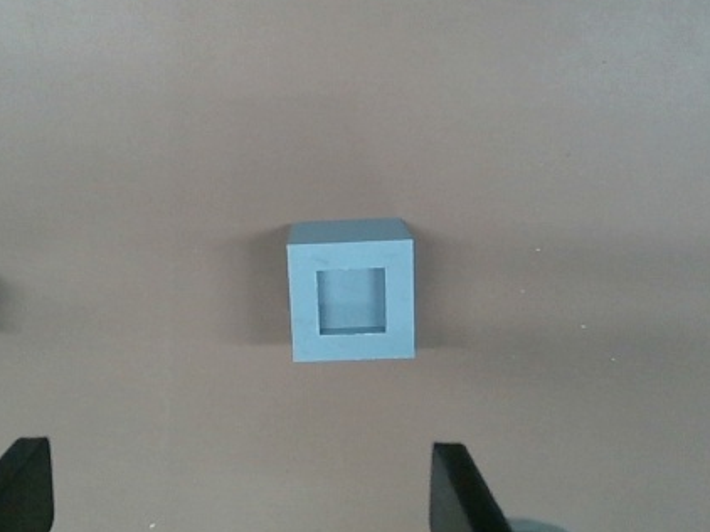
- Distance between the point at (409, 394) and the point at (488, 268) please
Measure in cm.
- ~13 cm
- How far does the camera sit from the point at (377, 521), in cm?
- ~62 cm
- What's the camera's distance to the point at (409, 394), in cm?
- ~59 cm
- Now find how far the point at (377, 521) is from the point at (670, 79). Measure in cm.
- ~46 cm
- How far away does the point at (670, 79) sit from the point where this was shot, in cm?
- ~53 cm
